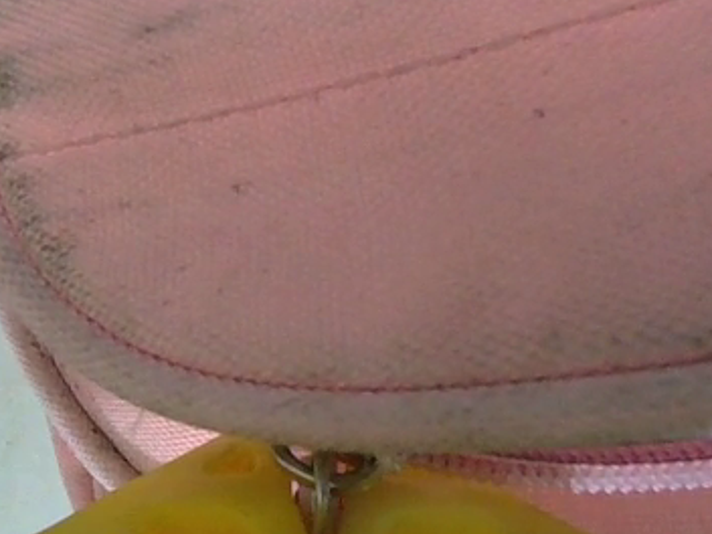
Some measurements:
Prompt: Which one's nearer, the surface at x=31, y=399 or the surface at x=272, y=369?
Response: The nearer one is the surface at x=272, y=369.

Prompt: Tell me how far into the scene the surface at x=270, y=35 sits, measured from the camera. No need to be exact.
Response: Approximately 9 centimeters.

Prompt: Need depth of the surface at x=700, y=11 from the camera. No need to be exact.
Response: Its depth is about 8 centimeters.

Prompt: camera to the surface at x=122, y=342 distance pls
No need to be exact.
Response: That's 8 centimeters.

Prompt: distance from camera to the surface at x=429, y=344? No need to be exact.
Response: Depth: 7 centimeters.

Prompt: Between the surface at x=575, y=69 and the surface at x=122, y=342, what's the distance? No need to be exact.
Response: Around 5 centimeters, point to point.

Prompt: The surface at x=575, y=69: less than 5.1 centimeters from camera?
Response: No

